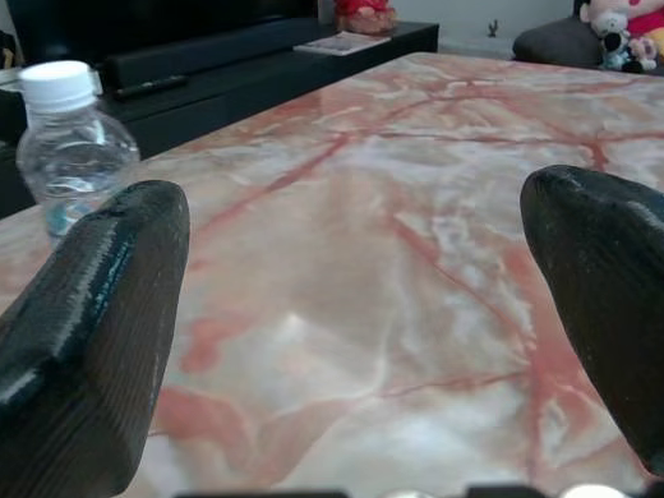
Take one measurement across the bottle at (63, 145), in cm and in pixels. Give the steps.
True size ≈ 4.7 cm
Endpoints: (18, 166), (118, 121)
Apparent size = √((118 - 18)² + (166 - 121)²) = 110 px
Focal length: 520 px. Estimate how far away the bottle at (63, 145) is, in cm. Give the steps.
Depth = focal length × true size / apparent size = 520 × 4.7 / 110 = 22.2 cm
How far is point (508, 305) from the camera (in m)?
0.28
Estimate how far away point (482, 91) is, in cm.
61.1
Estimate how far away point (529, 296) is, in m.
0.28
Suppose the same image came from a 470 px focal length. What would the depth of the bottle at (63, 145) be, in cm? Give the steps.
Depth = focal length × true size / apparent size = 470 × 4.7 / 110 = 20.1 cm
